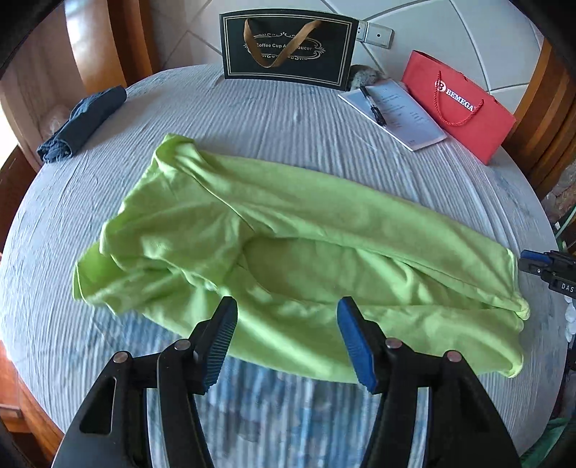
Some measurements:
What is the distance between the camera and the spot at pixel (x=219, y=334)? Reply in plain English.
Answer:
It's 0.086 meters away.
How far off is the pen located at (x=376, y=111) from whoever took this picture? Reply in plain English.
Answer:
0.325 meters or so.
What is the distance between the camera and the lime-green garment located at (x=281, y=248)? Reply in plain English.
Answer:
Depth: 0.206 meters.
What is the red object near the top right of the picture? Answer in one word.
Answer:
Bag
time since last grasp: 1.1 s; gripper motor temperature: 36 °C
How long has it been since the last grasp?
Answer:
It has been 1.1 s since the last grasp.
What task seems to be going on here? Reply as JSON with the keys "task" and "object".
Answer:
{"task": "spreading out or folding cloth", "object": "green fabric"}
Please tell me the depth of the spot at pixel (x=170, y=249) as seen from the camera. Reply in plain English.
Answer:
About 0.172 meters.
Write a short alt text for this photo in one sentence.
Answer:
A crumpled piece of green fabric lies on a bed with a striped cover, with two shopping bags behind it and black gripper fingers in front.
